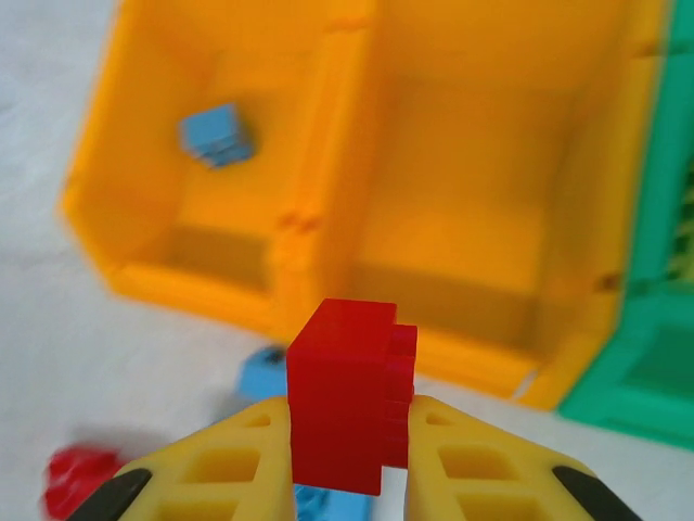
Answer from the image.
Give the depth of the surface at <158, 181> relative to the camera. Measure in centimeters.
Around 25.1 cm.
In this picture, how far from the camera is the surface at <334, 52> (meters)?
The surface at <334, 52> sits about 0.181 m away.
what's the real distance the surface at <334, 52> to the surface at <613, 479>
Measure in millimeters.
The distance is about 241 mm.
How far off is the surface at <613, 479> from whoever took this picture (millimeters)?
Approximately 208 mm.
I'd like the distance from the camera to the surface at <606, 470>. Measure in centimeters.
Its depth is about 20.9 cm.
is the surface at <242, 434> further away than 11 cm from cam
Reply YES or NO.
NO.
